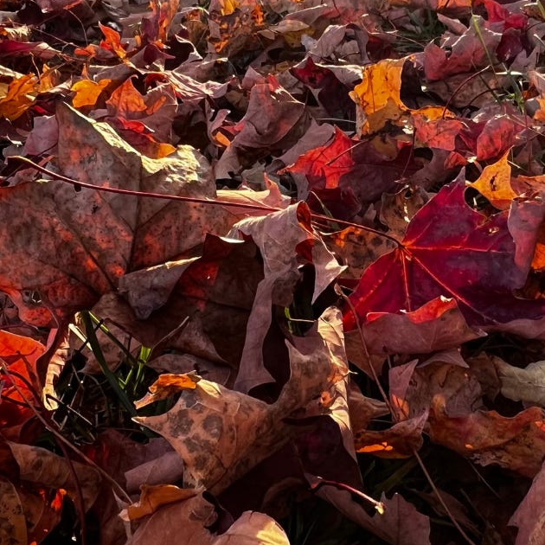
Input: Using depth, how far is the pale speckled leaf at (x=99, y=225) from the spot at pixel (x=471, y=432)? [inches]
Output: approximately 7.7 in
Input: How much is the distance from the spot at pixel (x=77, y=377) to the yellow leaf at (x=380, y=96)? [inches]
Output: approximately 9.2 in
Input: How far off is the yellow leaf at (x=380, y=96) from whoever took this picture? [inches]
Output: approximately 26.8 in
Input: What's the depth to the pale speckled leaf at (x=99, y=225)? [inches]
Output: approximately 21.6 in
